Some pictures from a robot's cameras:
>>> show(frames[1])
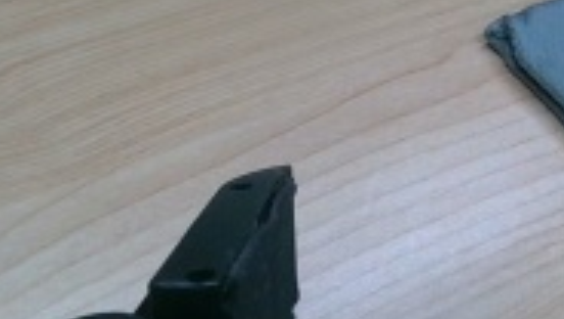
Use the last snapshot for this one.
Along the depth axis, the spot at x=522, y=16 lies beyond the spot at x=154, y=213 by 5 cm.
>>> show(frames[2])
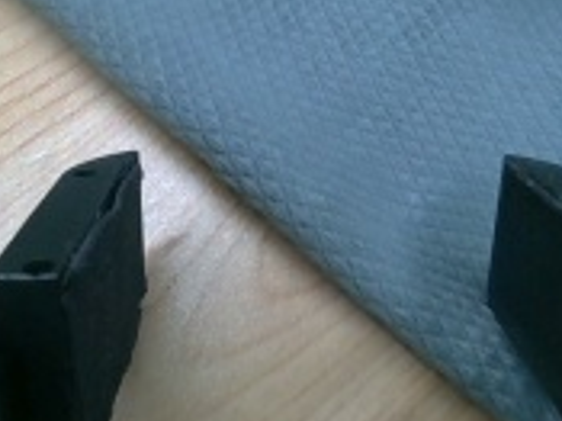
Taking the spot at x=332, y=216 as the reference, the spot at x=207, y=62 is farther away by 2 cm.
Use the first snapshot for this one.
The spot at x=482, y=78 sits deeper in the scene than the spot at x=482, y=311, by 5 cm.
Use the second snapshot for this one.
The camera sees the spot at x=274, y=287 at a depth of 11 cm.
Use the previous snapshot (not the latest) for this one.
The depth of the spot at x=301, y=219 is 18 cm.
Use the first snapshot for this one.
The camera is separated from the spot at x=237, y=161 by 20 cm.
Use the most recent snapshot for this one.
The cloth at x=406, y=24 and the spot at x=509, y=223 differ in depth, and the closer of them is the spot at x=509, y=223.
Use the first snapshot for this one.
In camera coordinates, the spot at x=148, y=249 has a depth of 18 cm.
